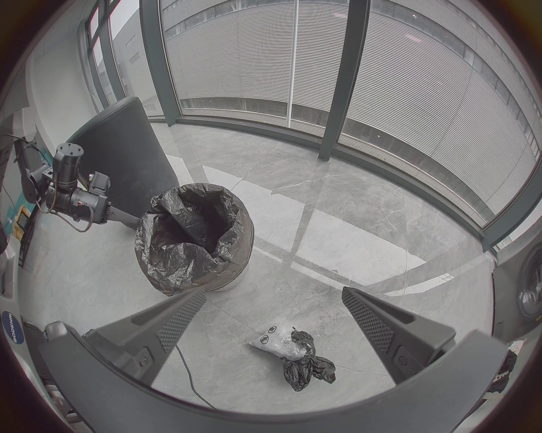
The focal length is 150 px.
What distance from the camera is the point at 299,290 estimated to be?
1.341 feet

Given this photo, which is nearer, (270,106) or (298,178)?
(298,178)

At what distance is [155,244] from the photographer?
261 millimetres

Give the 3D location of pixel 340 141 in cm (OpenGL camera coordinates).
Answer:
(42.7, 46.2, -78.6)

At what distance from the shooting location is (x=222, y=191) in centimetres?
29.8

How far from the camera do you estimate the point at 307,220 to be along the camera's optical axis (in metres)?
0.548

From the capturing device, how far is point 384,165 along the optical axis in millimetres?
701

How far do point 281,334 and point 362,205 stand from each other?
0.590 m

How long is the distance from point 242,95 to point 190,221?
39.28 inches

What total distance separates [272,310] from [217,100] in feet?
4.530

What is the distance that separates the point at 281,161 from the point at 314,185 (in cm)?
23.2

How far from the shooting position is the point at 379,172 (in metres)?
0.720

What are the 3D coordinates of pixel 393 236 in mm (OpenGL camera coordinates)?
(512, -85, -503)

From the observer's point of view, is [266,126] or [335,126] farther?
[266,126]

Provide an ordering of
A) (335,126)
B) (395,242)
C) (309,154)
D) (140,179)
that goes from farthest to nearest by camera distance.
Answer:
(309,154) → (335,126) → (395,242) → (140,179)

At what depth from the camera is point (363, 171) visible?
0.736 meters

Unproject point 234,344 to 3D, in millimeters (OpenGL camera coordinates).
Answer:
(-103, -355, -319)

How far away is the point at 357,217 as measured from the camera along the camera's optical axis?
1.826ft

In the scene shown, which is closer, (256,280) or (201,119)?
(256,280)

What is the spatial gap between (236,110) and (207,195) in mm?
1000

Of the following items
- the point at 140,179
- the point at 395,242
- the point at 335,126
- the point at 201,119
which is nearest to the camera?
the point at 140,179

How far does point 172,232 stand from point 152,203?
7.9 centimetres

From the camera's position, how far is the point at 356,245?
487 mm
